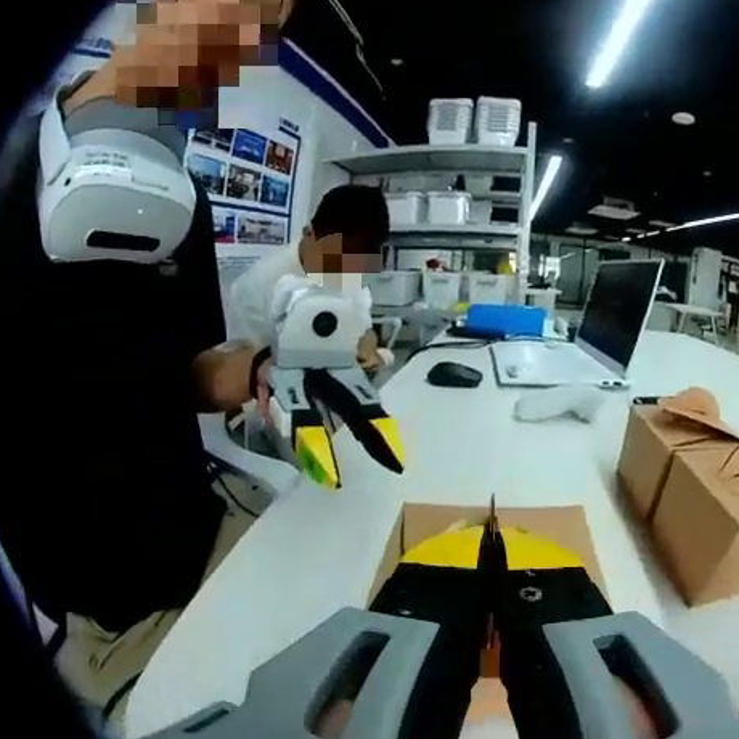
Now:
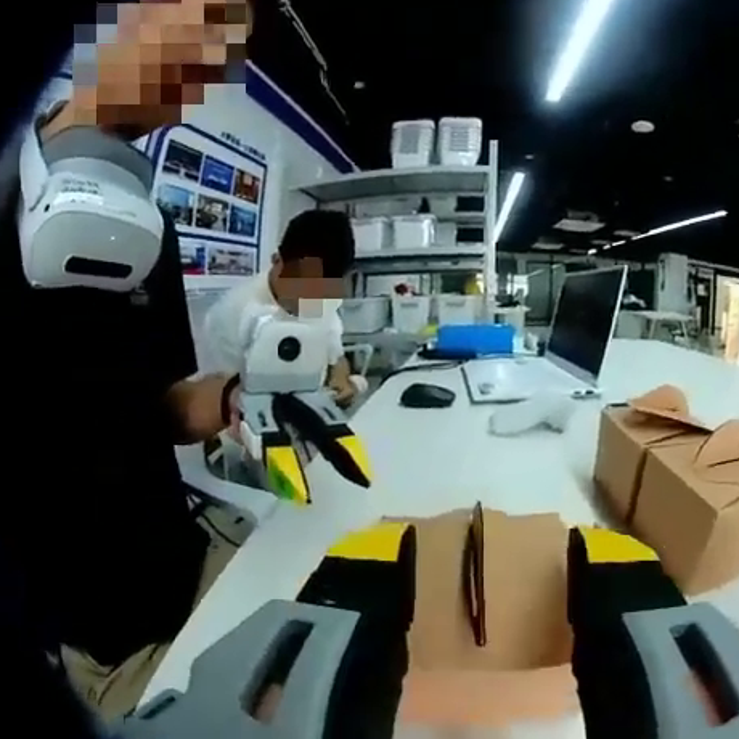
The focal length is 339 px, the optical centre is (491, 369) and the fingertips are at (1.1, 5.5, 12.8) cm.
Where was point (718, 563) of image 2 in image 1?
[732, 575]
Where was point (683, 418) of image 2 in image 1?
[712, 422]
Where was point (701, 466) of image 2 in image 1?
[727, 476]
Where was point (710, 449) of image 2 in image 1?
[738, 458]
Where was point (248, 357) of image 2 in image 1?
[280, 330]
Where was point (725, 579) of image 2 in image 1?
[736, 591]
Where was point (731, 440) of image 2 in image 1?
out of view
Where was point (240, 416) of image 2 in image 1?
[269, 392]
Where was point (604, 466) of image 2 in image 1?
[629, 463]
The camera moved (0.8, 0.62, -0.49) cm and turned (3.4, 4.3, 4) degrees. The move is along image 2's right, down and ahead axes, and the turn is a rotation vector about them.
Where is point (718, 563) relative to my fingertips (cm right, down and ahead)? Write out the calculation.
In image 1: (732, 575)
Lens distortion: too large to triangulate
Estimated depth ≈ 16.5 cm
Right of the camera ≈ 15.6 cm
Down from the camera ≈ 13.3 cm
Offset = (right, down, depth) - fingertips = (15.6, 13.3, 16.5) - (1.1, 5.5, 12.8) = (14.5, 7.8, 3.7) cm
Would the fingertips close on that exact spot? no
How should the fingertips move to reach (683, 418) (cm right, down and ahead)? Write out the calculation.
In image 1: (712, 422)
Lens distortion: too large to triangulate
Estimated depth ≈ 27.0 cm
Right of the camera ≈ 17.4 cm
Down from the camera ≈ 4.4 cm
Offset = (right, down, depth) - fingertips = (17.4, 4.4, 27.0) - (1.1, 5.5, 12.8) = (16.3, -1.1, 14.2) cm
Would the fingertips close on that exact spot? no
